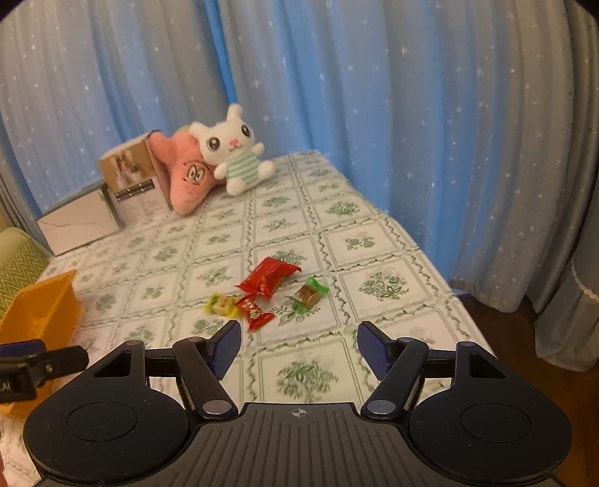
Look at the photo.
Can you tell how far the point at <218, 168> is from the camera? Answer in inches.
Its depth is about 21.1 in.
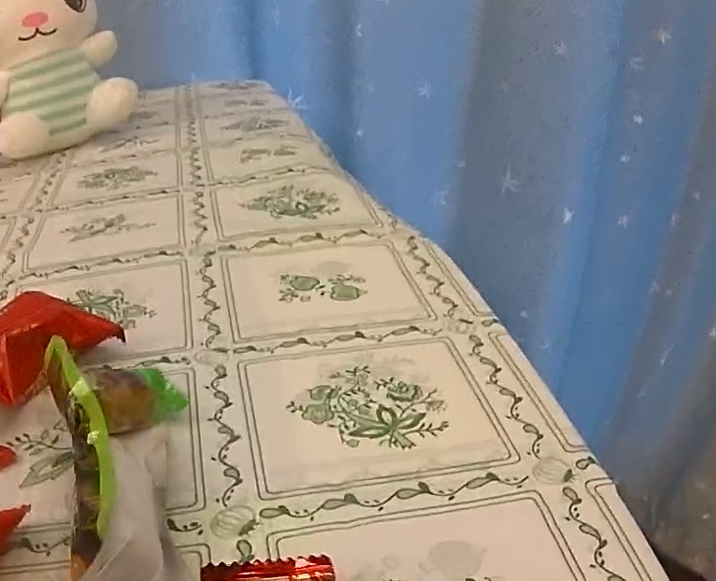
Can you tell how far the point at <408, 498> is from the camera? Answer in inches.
Its depth is about 8.0 in.
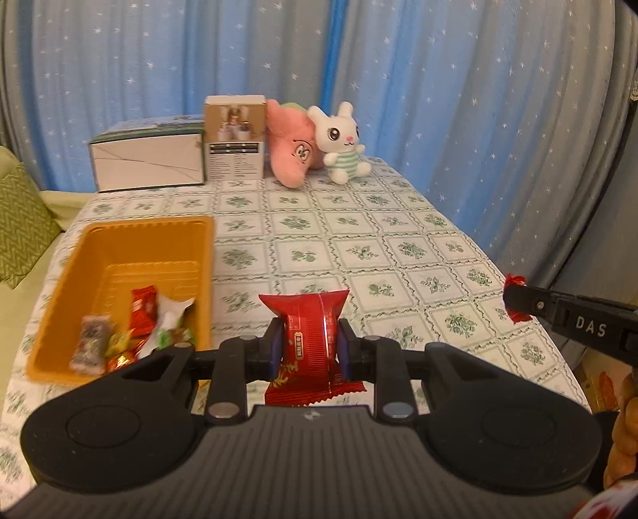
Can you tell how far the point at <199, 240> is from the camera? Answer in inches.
Its depth is about 16.5 in.
